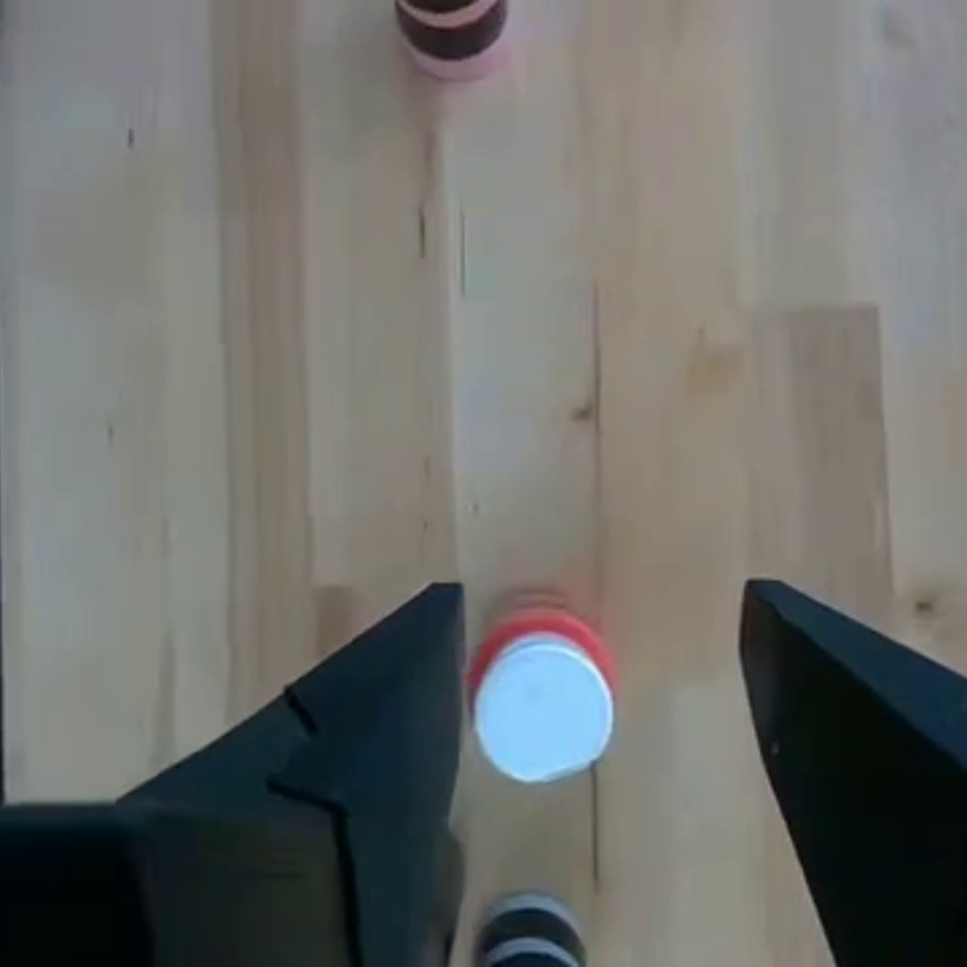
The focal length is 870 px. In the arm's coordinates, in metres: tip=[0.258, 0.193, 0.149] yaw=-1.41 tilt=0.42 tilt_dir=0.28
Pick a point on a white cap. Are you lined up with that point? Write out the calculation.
White cap: at (541, 699)
Spot straight below the gripper: (604, 566)
Error right in the image ≈ -0.014 m
Error up in the image ≈ -0.021 m
Image right, in the arm's axes = (cos(yaw), sin(yaw)) = (cos(-1.41), sin(-1.41)) = (0.160, -0.987)
Image up, in the arm's axes = (-sin(yaw), cos(yaw)) = (0.987, 0.160)
Move = error right * image right + error up * image up = -0.014 * (0.160, -0.987) + (-0.021) * (0.987, 0.160) = (-0.023, 0.010) m
Target = tip + move = (0.258, 0.193) + (-0.023, 0.010) = (0.235, 0.203) m
Length of the move = sqrt((-0.023)^2 + 0.010^2) = 0.025 m
Lined up (within 0.02 m)? 0.025 >= 0.02, so no
